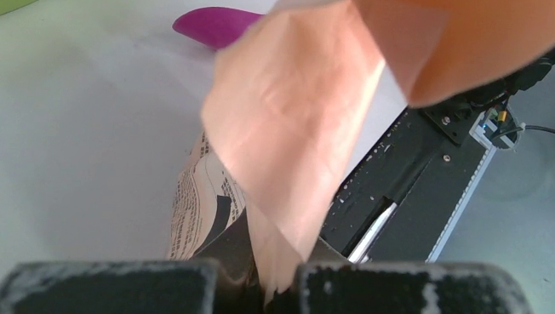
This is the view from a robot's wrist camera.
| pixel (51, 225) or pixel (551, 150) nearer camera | pixel (51, 225) |
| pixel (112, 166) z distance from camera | 13 in |
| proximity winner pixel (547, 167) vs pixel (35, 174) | pixel (35, 174) |
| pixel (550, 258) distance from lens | 18 in |
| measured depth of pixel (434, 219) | 17 in |
